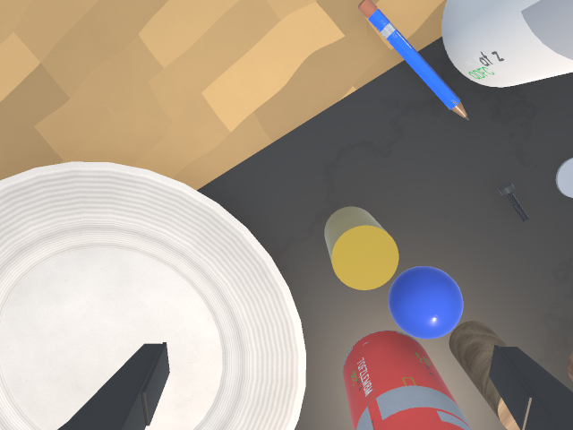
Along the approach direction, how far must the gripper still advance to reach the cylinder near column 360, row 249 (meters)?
The cylinder near column 360, row 249 is 0.091 meters ahead.

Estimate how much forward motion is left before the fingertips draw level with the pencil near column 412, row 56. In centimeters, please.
15.6 centimeters.

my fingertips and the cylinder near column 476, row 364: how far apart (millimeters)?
150 millimeters.

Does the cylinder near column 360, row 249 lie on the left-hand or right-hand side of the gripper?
Confirmed: right.

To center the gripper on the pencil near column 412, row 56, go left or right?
Easy: right.

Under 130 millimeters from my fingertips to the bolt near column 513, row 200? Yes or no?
No

